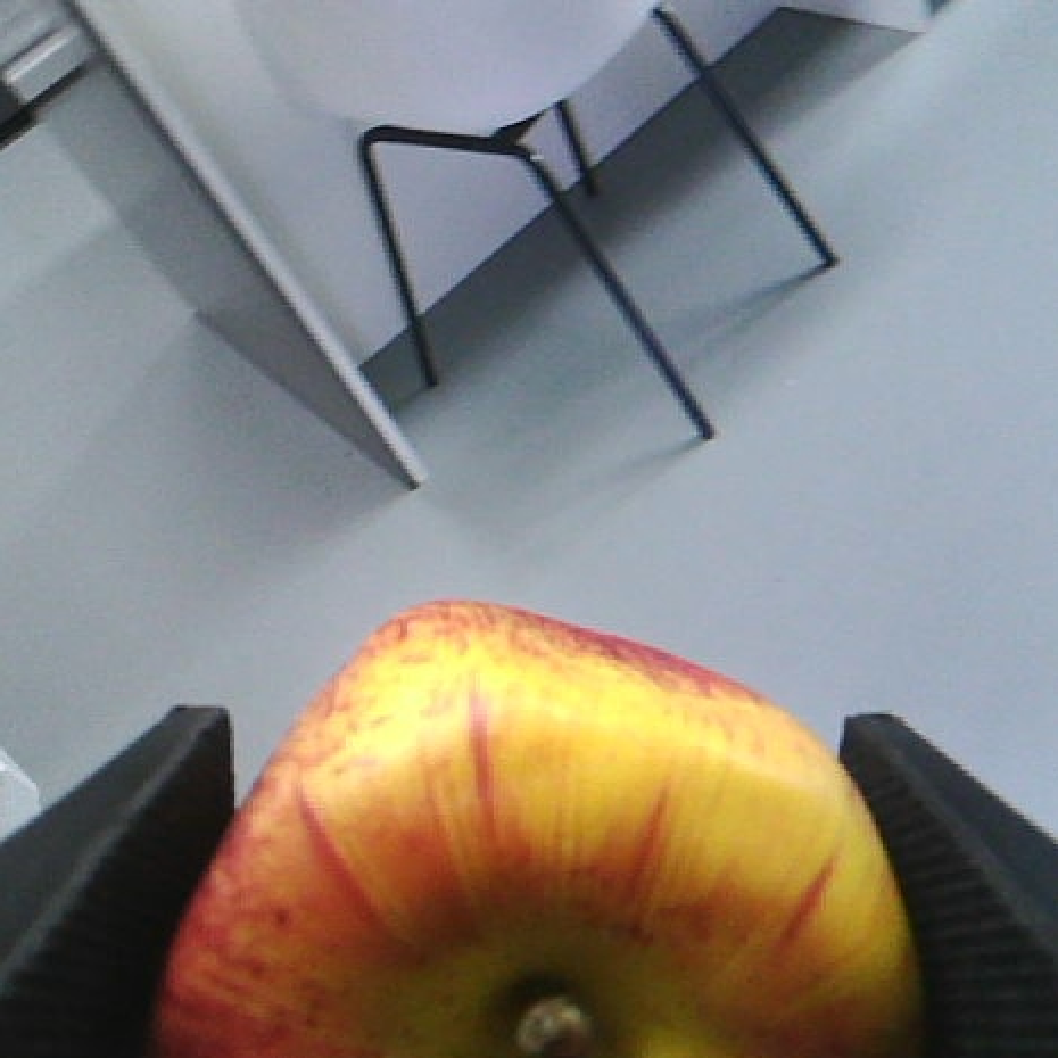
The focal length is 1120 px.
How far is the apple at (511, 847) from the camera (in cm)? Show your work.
Physical size ≈ 5.8 cm
Endpoints: (221, 847), (881, 847)
Size in the image = 881 − 221 = 660 px
Depth = focal length × physical size ÷ size in the image = 1120 × 5.8 ÷ 660 = 9.8 cm
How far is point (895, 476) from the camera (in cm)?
138.3
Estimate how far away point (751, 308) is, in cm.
165.8
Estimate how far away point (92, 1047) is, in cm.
8.5
